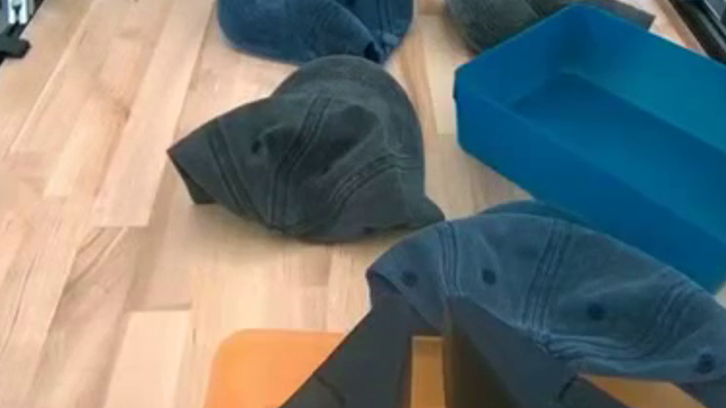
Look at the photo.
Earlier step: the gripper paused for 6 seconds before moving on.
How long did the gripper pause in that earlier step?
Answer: It paused for 6 seconds.
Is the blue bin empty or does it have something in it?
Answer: It looks empty
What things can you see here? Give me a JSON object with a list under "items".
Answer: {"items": ["blue caps", "dark grey caps", "blue bin", "orange container", "wooden tabletop", "gripper fingers"]}
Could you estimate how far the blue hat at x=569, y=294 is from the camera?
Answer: 338 millimeters from the camera.
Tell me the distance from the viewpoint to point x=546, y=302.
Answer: The camera is 337 millimeters from point x=546, y=302.
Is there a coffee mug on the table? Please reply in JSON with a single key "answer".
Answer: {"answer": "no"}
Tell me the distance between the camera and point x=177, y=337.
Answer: 409 millimeters.
